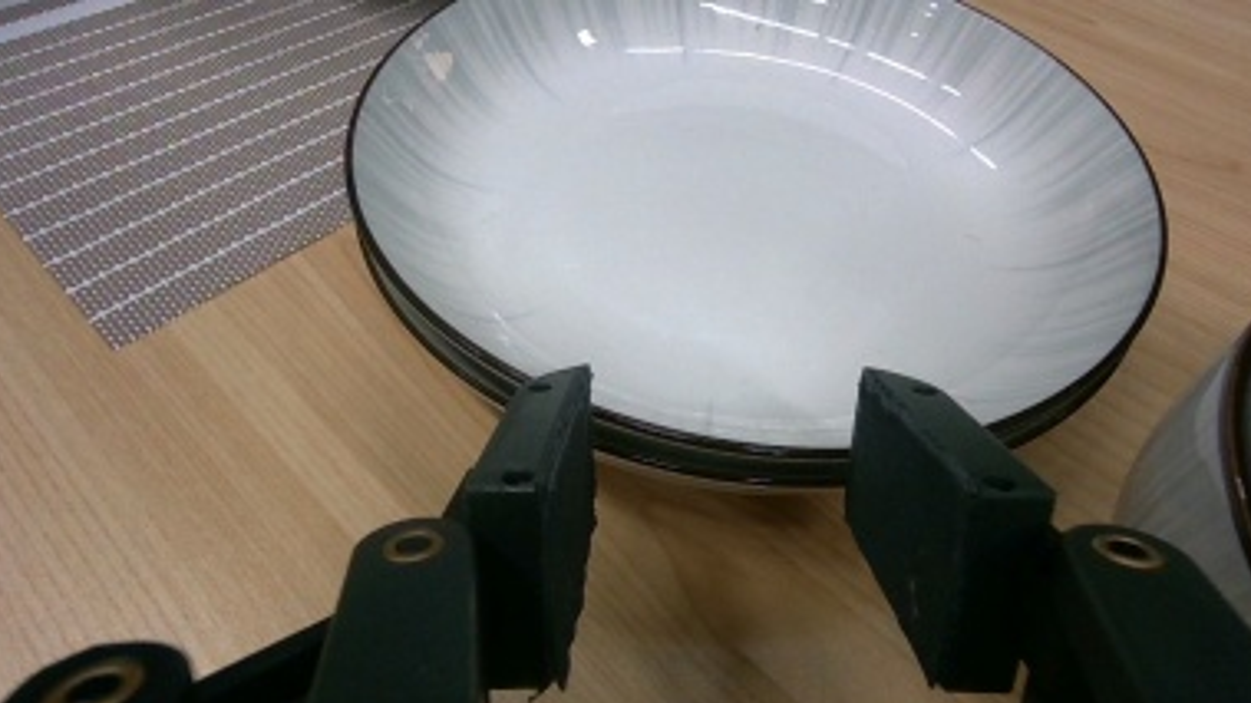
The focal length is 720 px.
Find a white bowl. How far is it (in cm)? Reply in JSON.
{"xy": [734, 199], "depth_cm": 19.1}
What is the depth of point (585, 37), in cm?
20.8
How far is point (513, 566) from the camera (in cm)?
7.0
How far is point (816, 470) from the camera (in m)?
0.108
